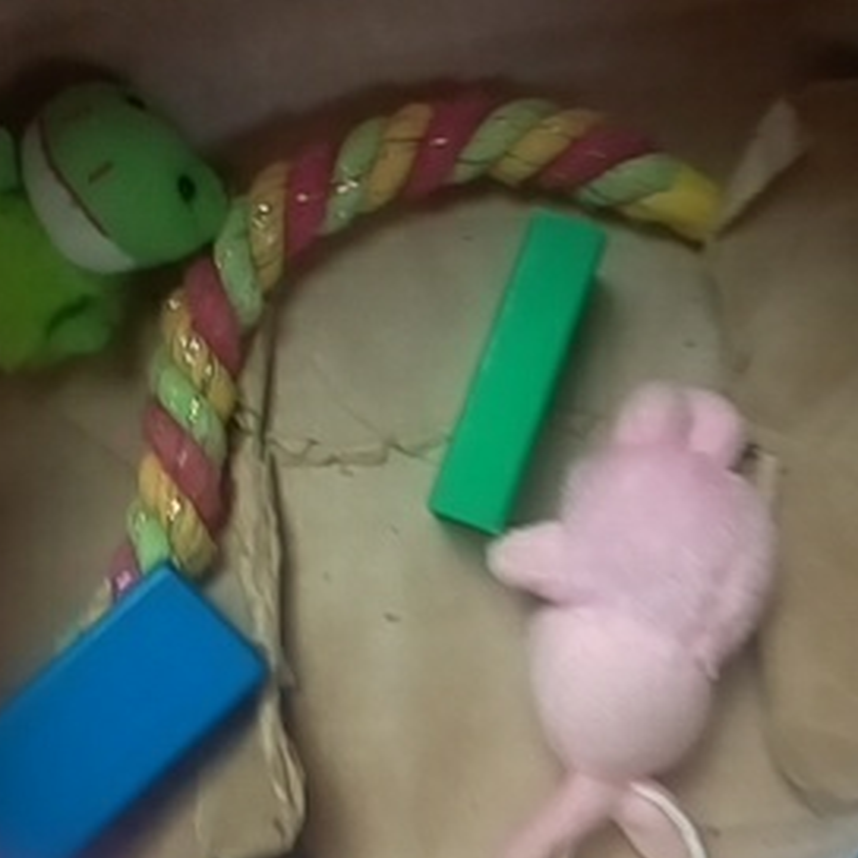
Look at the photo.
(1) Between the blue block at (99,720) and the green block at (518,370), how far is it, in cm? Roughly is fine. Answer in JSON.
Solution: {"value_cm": 10}
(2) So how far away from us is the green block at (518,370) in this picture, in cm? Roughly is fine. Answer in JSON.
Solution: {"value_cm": 20}
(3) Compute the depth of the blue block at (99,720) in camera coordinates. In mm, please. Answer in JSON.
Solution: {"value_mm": 198}
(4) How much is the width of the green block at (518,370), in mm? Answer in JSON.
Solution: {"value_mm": 16}
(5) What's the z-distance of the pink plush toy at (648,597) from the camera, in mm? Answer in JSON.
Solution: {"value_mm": 187}
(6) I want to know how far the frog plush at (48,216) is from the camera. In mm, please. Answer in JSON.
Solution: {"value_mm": 198}
